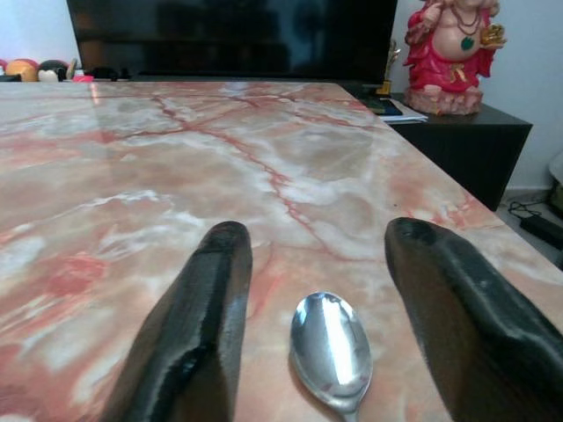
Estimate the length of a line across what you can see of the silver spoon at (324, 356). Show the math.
True span ≈ 3.9 cm
Opposite edges: (289, 356), (371, 356)
Apparent span = 371 − 289 = 82 px
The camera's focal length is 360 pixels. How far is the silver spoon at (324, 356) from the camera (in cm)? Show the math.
Distance = focal length × true span / apparent span = 360 × 3.9 / 82 = 17.1 cm
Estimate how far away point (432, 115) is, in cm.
115.7
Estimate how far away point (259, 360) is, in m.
0.18
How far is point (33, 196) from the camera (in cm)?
31.4
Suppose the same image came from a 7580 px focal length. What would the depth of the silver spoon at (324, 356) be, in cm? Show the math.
Distance = focal length × true span / apparent span = 7580 × 3.9 / 82 = 360.5 cm
